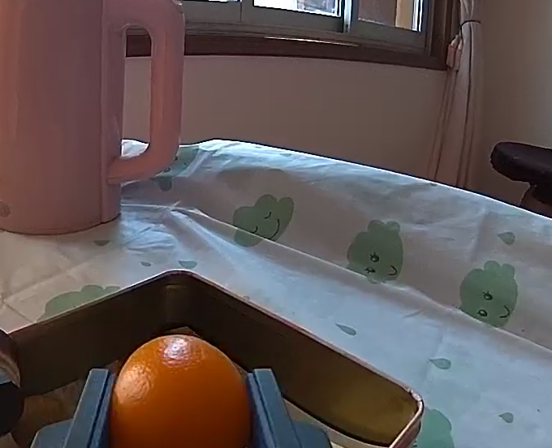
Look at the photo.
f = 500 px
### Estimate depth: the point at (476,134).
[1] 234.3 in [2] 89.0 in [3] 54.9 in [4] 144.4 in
2

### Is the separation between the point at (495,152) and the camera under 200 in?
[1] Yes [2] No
1

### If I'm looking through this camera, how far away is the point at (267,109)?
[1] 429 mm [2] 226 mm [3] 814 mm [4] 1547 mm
4

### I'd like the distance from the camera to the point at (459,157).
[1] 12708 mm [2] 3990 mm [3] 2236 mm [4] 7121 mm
3

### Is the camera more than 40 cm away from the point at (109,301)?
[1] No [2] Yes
1

